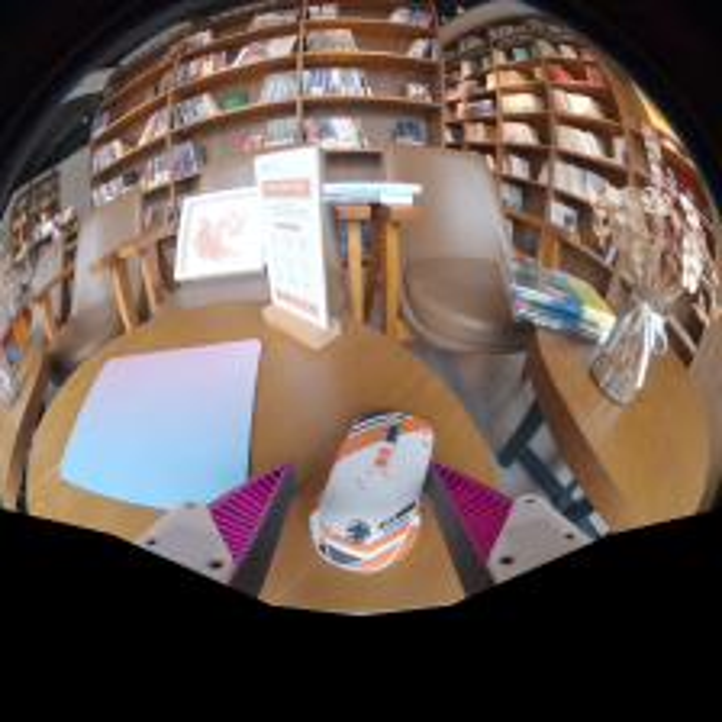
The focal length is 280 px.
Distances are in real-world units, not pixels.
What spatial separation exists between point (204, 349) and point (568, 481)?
0.999 m

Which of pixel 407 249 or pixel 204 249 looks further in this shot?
pixel 407 249

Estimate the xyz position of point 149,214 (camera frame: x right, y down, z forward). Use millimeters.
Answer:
(-1633, -1124, 1464)

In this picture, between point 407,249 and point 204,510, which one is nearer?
point 204,510

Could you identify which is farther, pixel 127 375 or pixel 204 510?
pixel 127 375

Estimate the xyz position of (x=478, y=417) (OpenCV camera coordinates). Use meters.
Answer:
(0.417, 0.204, 0.931)

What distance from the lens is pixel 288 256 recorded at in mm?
287

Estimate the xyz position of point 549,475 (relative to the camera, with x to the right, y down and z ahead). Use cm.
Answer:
(49.5, 30.3, 57.0)

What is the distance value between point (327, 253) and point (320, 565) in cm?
76.4

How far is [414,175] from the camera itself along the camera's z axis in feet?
2.482

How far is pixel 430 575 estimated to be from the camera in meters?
0.139

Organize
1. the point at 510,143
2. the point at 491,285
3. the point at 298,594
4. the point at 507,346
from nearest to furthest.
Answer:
the point at 298,594 → the point at 507,346 → the point at 491,285 → the point at 510,143

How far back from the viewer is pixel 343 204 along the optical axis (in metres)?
0.541

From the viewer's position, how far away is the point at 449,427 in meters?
0.235

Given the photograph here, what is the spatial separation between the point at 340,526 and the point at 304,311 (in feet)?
0.797

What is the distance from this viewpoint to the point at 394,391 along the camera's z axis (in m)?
0.267

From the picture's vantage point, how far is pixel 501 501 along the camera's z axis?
99 mm

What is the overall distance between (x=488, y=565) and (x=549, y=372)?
303 millimetres

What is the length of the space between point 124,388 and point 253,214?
679 mm

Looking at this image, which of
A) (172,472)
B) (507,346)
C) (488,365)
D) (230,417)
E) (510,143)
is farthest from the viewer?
(510,143)

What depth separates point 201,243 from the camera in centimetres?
71.0

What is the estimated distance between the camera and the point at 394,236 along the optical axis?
0.576m

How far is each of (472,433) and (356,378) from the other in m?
0.123
